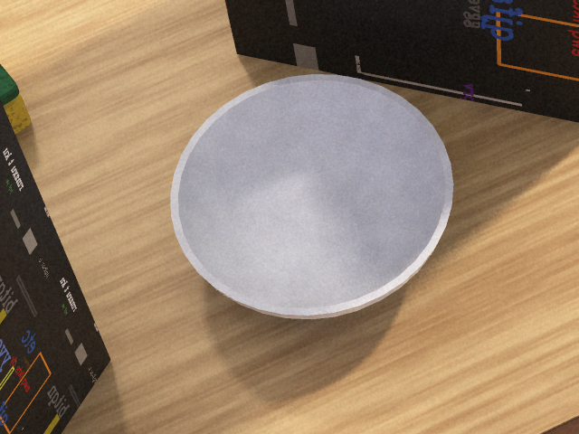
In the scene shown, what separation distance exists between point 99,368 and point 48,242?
3.56 inches

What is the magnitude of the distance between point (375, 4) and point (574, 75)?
81mm

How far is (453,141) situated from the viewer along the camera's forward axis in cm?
73.1

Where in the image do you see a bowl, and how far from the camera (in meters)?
[311,195], 0.720 meters

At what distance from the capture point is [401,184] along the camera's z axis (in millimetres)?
713

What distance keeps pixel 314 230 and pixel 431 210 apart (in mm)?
48

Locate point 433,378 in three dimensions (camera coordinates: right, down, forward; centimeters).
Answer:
(5.3, 6.0, 67.8)

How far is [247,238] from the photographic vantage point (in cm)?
71.4

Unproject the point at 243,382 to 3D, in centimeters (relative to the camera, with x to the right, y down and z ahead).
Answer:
(-1.7, 6.2, 68.6)

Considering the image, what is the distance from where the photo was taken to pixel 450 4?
2.261 feet

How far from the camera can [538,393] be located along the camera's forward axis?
0.670 m

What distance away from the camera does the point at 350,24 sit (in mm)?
721

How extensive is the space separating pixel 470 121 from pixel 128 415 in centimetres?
18.1

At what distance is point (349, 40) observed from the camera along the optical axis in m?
0.730

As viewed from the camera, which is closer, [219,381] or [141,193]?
[219,381]

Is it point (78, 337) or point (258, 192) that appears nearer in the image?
point (78, 337)

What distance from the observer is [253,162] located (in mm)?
725
